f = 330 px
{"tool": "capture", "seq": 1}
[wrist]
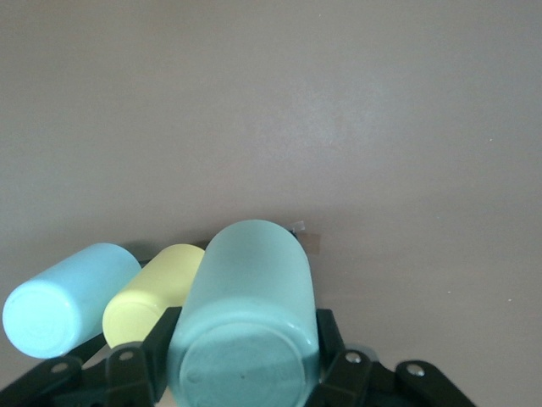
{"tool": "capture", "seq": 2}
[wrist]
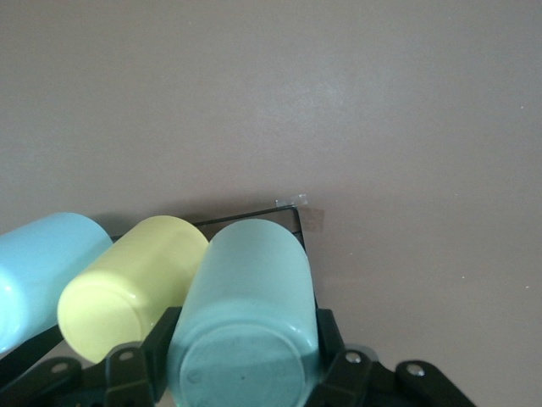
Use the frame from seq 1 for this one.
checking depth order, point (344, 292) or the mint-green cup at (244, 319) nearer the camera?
Closer: the mint-green cup at (244, 319)
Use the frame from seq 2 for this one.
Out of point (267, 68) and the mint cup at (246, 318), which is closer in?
The mint cup at (246, 318) is nearer the lens.
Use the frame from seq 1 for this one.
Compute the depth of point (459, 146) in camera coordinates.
It's 0.357 m away.
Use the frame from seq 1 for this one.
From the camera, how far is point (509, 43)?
The camera is 0.346 m from point (509, 43).
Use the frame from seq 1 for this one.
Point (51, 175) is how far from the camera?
0.377 m or so.
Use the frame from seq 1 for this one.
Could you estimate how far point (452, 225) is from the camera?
Roughly 0.365 m from the viewpoint.
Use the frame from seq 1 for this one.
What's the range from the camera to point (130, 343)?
Point (130, 343) sits about 0.121 m away.
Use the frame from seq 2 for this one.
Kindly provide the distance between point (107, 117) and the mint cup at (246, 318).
Straight line: 0.276 m.
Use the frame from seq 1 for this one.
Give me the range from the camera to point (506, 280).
Point (506, 280) sits about 0.369 m away.
